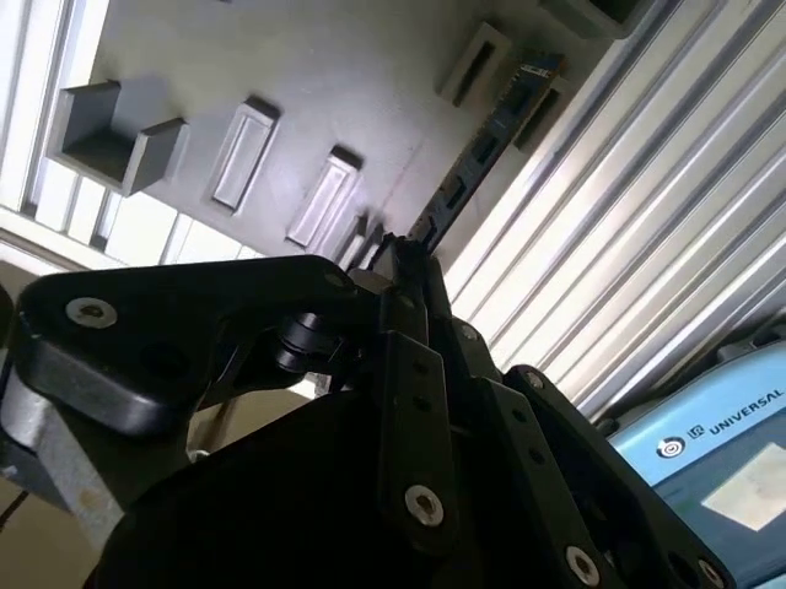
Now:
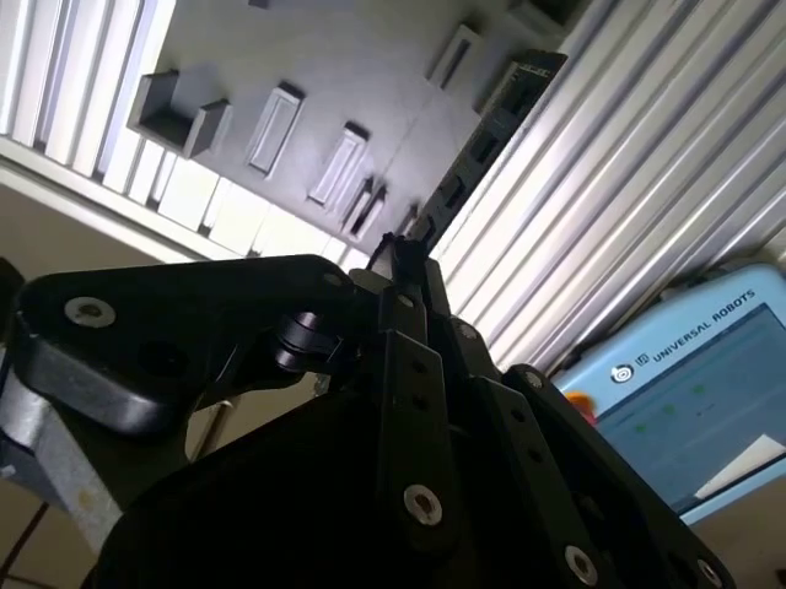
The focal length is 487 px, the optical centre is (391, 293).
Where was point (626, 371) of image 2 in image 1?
[676, 445]
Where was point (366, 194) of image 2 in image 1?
[359, 237]
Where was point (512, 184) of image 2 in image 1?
[540, 222]
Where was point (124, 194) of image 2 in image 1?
[63, 232]
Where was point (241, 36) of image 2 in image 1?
[197, 38]
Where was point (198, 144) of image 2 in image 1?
[141, 175]
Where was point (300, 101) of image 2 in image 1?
[274, 121]
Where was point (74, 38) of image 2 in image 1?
out of view
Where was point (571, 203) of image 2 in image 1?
[612, 244]
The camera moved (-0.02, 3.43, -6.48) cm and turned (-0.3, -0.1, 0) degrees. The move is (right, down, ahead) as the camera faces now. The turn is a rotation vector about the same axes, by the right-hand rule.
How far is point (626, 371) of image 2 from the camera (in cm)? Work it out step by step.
In image 1: (676, 445)
Lens distortion: small
Without the rotation = (676, 445) rotated by (0.3, 0.1, 0) degrees = (677, 442)
Parallax in y = 442 − 371 = 71 px
Pixels from centre = 442 − 293 = 149 px
Depth = (focal length × move down − pixels from centre × move ahead) ÷ parallax = (487 × 3.43 − 149 × (-6.48)) ÷ 71 = (1670.41 − (-965.52)) ÷ 71 = 2635.93 ÷ 71 = 37.1 cm
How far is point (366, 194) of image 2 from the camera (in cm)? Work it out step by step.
In image 1: (359, 237)
Lens distortion: small
Without the rotation = (359, 237) rotated by (0.3, 0.1, 0) degrees = (360, 234)
Parallax in y = 234 − 194 = 40 px
Pixels from centre = 234 − 293 = -59 px
Depth = (focal length × move down − pixels from centre × move ahead) ÷ parallax = (487 × 3.43 − (-59) × (-6.48)) ÷ 40 = (1670.41 − 382.32) ÷ 40 = 1288.09 ÷ 40 = 32.2 cm
